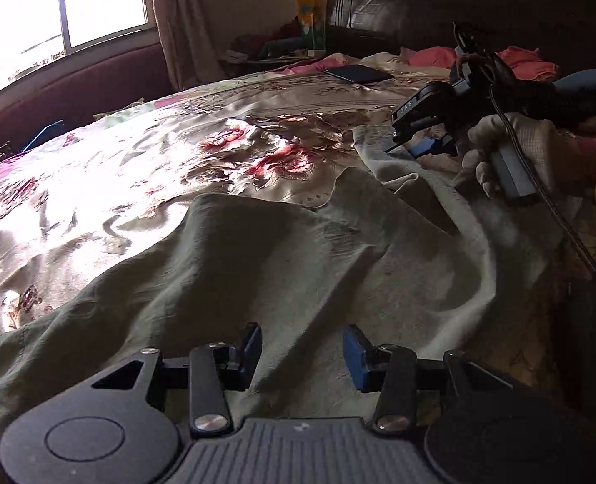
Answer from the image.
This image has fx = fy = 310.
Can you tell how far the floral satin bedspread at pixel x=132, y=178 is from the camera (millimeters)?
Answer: Approximately 421 mm
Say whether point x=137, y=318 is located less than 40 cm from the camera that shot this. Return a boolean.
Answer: True
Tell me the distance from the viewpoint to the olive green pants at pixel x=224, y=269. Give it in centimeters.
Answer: Approximately 21.2 cm
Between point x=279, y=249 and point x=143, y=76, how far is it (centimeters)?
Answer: Approximately 200.3 cm
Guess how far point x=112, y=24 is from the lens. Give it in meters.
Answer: Approximately 1.503 m
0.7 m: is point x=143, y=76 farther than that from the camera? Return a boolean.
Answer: True
